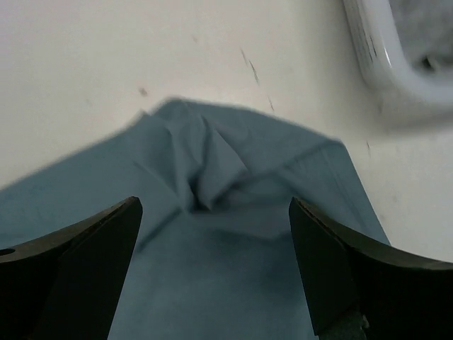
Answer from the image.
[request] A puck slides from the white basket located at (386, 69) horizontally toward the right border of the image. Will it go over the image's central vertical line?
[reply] no
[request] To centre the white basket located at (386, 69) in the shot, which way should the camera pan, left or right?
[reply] right
